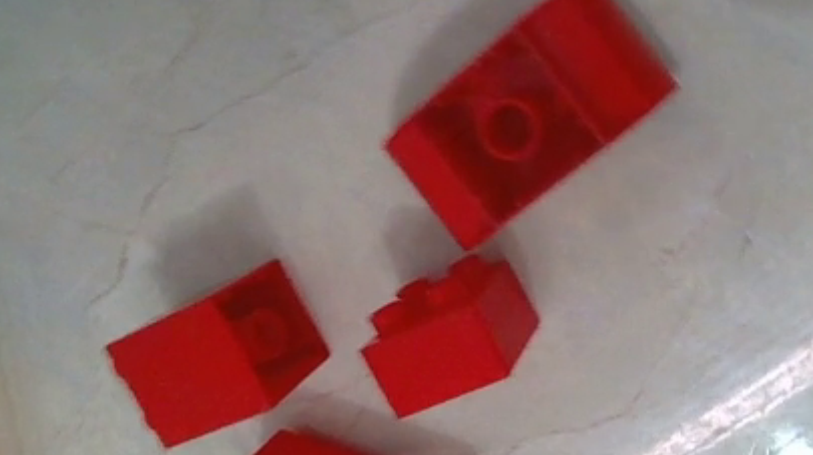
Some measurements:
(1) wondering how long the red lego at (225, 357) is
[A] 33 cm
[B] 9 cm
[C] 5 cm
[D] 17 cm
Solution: C
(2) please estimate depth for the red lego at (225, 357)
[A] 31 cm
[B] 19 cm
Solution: B
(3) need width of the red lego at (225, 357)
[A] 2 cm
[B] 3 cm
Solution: B
